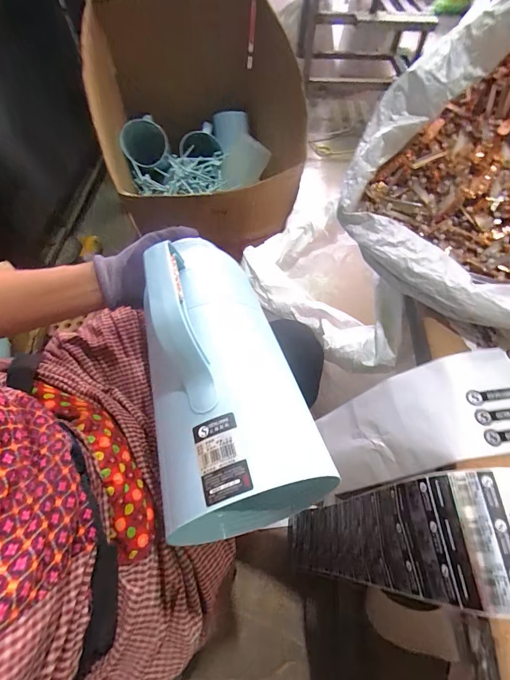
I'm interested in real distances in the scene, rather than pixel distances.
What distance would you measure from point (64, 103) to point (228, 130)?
0.589 metres

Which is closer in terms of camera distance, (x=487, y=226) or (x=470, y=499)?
(x=470, y=499)

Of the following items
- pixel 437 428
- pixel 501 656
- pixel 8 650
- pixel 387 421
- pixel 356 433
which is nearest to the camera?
pixel 8 650

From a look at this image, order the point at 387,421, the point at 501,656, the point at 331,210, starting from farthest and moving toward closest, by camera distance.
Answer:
the point at 331,210, the point at 387,421, the point at 501,656

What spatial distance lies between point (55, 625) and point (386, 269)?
0.474 metres

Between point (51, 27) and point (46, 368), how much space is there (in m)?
1.208

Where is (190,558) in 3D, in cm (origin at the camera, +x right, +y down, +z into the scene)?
(-7.3, 24.5, 37.1)

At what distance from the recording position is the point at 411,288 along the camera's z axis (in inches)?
15.59

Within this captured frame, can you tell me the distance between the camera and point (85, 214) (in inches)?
57.18

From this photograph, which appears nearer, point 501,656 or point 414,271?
point 501,656

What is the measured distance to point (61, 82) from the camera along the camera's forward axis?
1.096 m

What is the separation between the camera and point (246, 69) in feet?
3.481

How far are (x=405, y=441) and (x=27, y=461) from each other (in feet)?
1.192

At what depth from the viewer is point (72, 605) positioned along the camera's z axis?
26.8cm

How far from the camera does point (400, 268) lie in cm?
39.4

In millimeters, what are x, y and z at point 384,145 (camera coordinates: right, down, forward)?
(172, -258, 440)

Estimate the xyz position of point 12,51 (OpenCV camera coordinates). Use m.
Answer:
(-0.811, -0.966, 1.109)

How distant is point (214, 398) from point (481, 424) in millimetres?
254

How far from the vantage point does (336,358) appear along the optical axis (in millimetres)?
492

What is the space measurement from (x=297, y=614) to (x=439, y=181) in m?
0.829

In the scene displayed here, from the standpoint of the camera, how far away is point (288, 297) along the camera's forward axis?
1.974ft

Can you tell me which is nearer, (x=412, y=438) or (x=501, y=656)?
(x=501, y=656)

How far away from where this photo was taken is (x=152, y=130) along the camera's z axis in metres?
0.981
